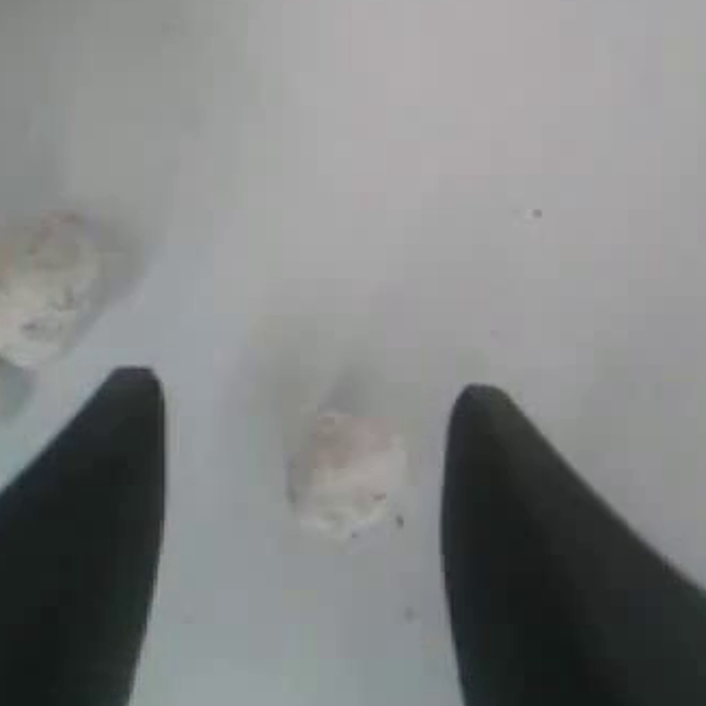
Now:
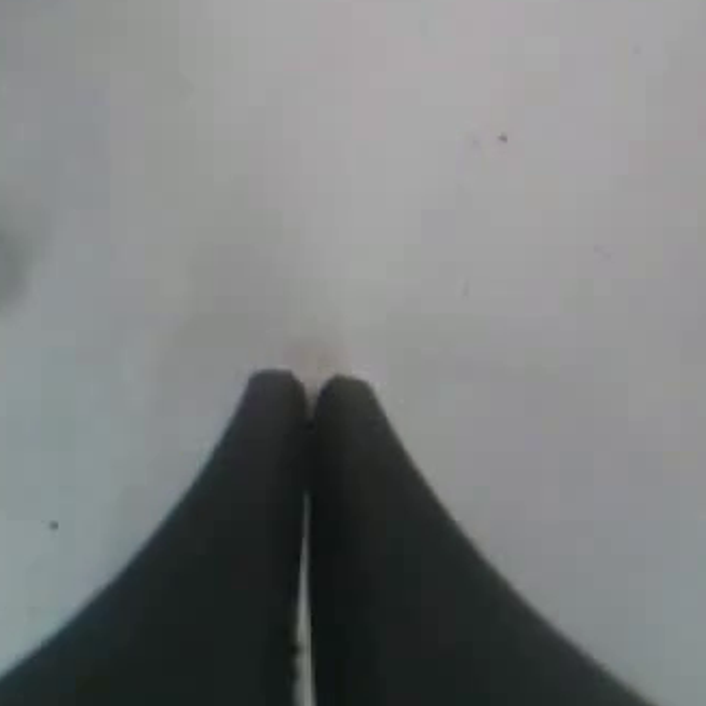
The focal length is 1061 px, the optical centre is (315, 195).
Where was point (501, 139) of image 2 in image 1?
[549, 211]
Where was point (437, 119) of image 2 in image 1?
[498, 188]
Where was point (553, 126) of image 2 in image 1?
[592, 206]
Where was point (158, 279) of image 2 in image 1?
[254, 292]
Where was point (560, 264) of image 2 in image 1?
[588, 320]
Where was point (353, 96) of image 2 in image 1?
[432, 160]
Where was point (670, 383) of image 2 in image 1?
[670, 432]
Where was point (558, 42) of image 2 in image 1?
[601, 138]
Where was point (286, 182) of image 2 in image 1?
[369, 224]
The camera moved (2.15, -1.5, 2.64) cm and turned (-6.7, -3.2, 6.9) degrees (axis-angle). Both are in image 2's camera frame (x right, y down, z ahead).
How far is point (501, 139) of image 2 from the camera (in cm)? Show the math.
Same point in image 1: (549, 211)
Lens distortion: small
With the camera's turn undone = (549, 211) rotated by (6.7, 3.2, -6.9) degrees = (606, 54)
Shift in x = 606 - 501 = 105 px
Pixels from centre = 606 - 315 = 291 px
Depth = (focal length * move right - pixels from centre * move ahead) / shift = (1061 * 2.15 - 291 * 2.64) / 105 = (2281.15 - 768.24) / 105 = 1512.91 / 105 = 14.4 cm
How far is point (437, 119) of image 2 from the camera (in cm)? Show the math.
Same point in image 1: (498, 188)
Lens distortion: small
With the camera's turn undone = (498, 188) rotated by (6.7, 3.2, -6.9) degrees = (552, 37)
Shift in x = 552 - 437 = 115 px
Pixels from centre = 552 - 315 = 237 px
Depth = (focal length * move right - pixels from centre * move ahead) / shift = (1061 * 2.15 - 237 * 2.64) / 115 = (2281.15 - 625.68) / 115 = 1655.47 / 115 = 14.4 cm
